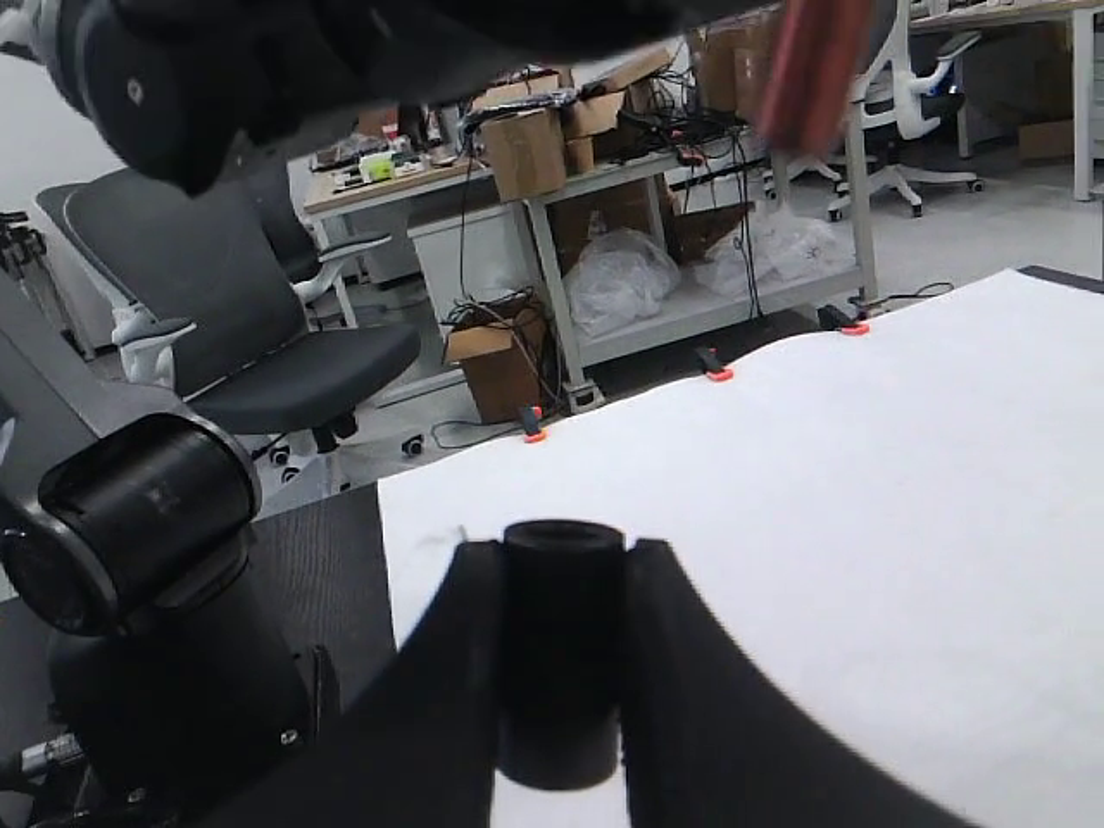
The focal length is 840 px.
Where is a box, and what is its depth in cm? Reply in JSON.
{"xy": [523, 142], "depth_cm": 213.3}
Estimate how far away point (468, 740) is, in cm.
7.2
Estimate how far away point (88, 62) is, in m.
0.26
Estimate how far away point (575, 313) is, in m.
2.49
